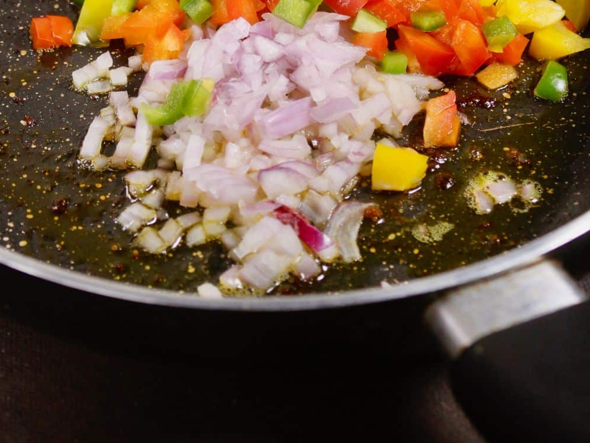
the depth at the onion piece seen at 307,233?
=> 0.342 m
Depth reading at the surface at 201,252?
=> 0.345 m
Determine the distance from the diced green bell pepper seen at 178,103 to the onion piece seen at 307,233.
=> 0.055 m
Calculate the distance from the surface at 448,126 to the surface at 201,252.
=> 0.081 m
How far is it from the surface at 493,93 over to the surface at 428,121?
=> 0.027 m
